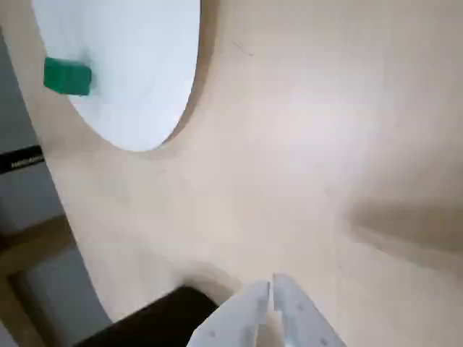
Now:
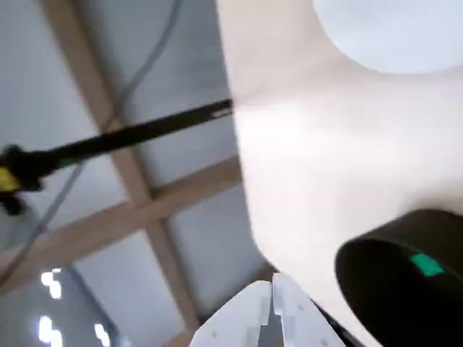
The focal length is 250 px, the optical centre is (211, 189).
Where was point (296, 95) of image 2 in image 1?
[74, 150]
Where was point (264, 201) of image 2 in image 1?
[87, 262]
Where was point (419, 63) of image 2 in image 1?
[141, 129]
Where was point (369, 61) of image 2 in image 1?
[106, 123]
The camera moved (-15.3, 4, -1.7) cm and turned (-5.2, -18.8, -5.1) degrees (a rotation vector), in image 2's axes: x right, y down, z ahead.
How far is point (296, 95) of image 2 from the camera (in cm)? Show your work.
Match in image 1: (74, 150)
Lens distortion: small
With the camera's turn undone = (74, 150) rotated by (5.2, 18.8, 5.1) degrees = (170, 124)
Parallax in x = 170 - 296 = -126 px
Pixels from centre = 170 - 211 = -41 px
Depth = (focal length × move right - pixels from centre × move ahead) / parallax = (250 × (-15.3) - (-41) × (-1.7)) / (-126) = (-3825 - 69.7) / (-126) = -3894.7 / (-126) = 30.9 cm
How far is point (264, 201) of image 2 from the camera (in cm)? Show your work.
Match in image 1: (87, 262)
Lens distortion: small
With the camera's turn undone = (87, 262) rotated by (5.2, 18.8, 5.1) degrees = (175, 225)
Parallax in x = 175 - 264 = -89 px
Pixels from centre = 175 - 211 = -36 px
Depth = (focal length × move right - pixels from centre × move ahead) / parallax = (250 × (-15.3) - (-36) × (-1.7)) / (-89) = (-3825 - 61.2) / (-89) = -3886.2 / (-89) = 43.7 cm
